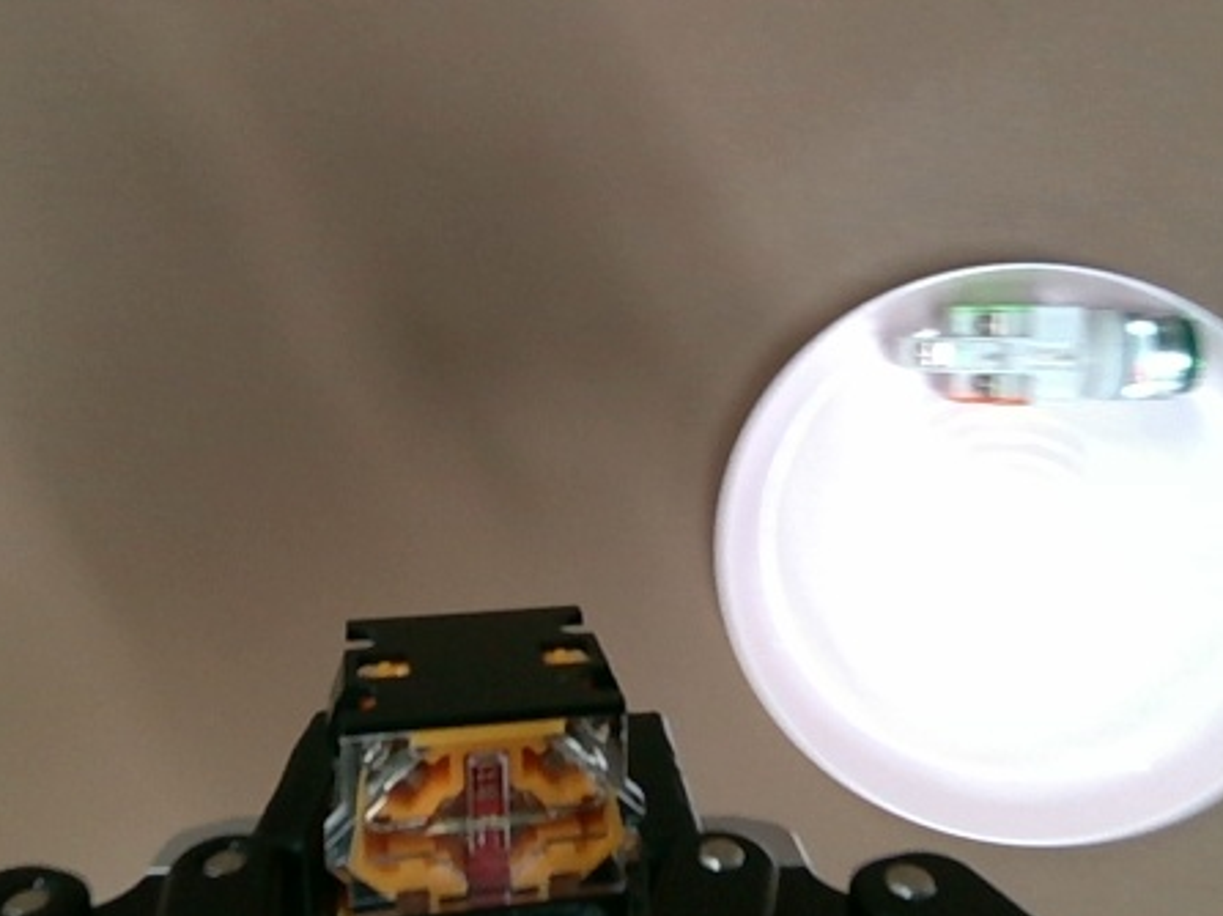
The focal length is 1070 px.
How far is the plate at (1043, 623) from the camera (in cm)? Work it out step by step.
Physical span ≈ 18.3 cm
Opposite edges: (1036, 264), (1036, 843)
Apparent span = 843 − 264 = 579 px
Depth = focal length × physical span / apparent span = 1070 × 18.3 / 579 = 33.8 cm
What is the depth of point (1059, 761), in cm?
33.9
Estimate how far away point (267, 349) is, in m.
0.40
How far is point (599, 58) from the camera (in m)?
0.36
